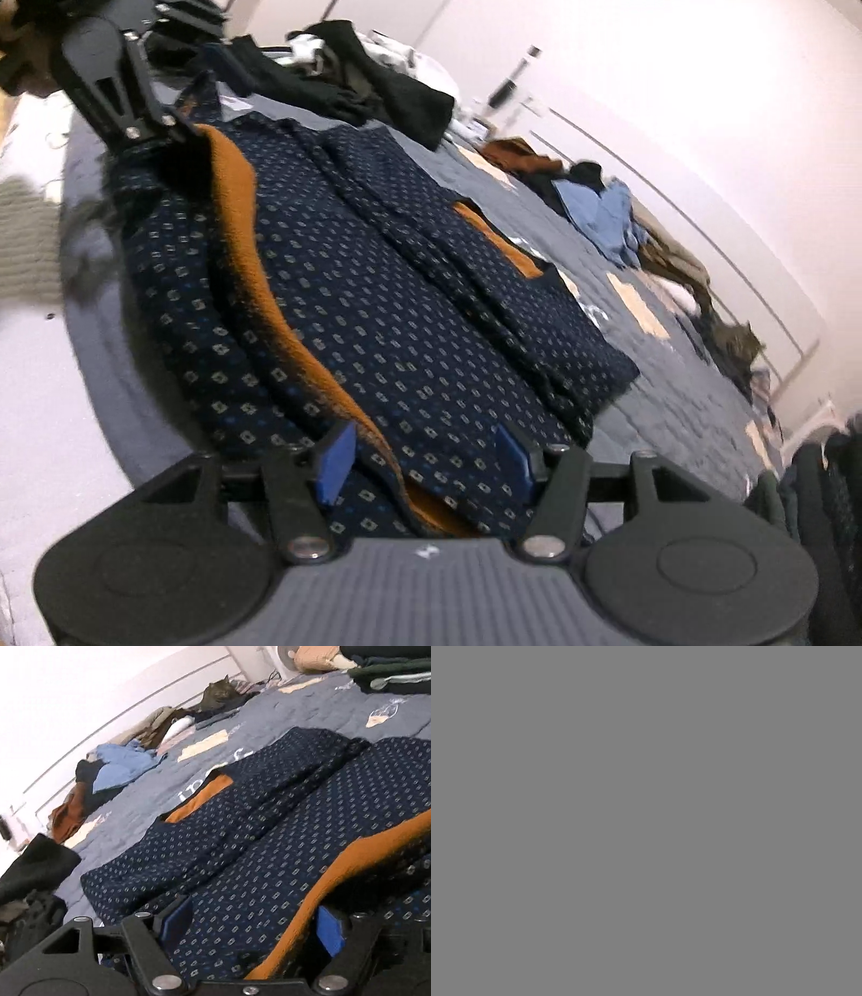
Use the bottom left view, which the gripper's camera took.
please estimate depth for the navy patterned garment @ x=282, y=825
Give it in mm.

roughly 320 millimetres

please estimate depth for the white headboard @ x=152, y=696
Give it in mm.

roughly 1758 millimetres

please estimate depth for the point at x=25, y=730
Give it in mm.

roughly 1557 millimetres

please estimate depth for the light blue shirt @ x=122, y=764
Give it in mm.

roughly 1192 millimetres

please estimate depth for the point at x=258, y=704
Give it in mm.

roughly 1141 millimetres

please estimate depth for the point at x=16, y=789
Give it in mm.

roughly 1626 millimetres

